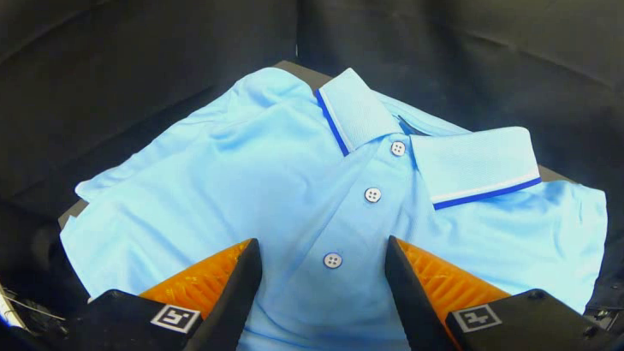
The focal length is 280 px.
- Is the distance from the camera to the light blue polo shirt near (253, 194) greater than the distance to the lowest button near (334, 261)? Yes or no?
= yes
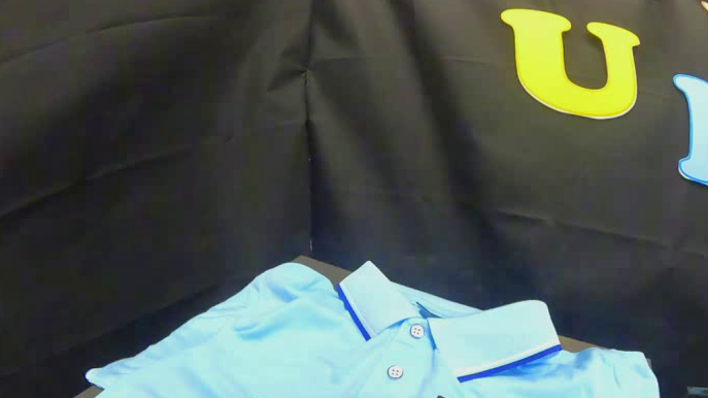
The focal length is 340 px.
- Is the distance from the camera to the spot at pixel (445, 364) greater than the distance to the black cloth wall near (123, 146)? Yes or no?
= no
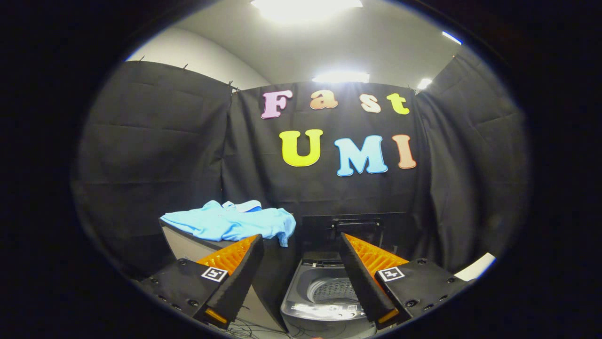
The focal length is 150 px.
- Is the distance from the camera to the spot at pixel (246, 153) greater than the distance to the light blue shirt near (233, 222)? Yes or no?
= yes
